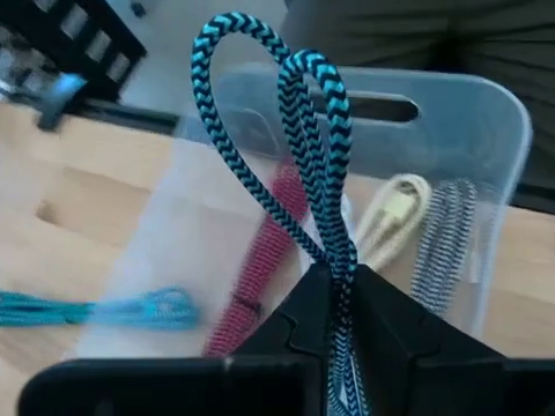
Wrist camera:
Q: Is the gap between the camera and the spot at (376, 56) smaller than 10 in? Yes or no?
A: No.
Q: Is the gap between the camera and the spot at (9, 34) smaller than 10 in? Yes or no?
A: No.
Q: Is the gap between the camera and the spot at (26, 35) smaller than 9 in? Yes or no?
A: No.
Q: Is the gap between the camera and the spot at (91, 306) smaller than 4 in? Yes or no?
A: No.
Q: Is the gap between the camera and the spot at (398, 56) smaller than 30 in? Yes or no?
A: Yes.
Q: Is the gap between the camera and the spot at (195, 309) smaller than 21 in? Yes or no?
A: Yes.
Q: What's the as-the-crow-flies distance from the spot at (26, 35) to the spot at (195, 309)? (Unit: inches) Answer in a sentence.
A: Measured in 3D, the distance from the spot at (26, 35) to the spot at (195, 309) is 18.7 in.
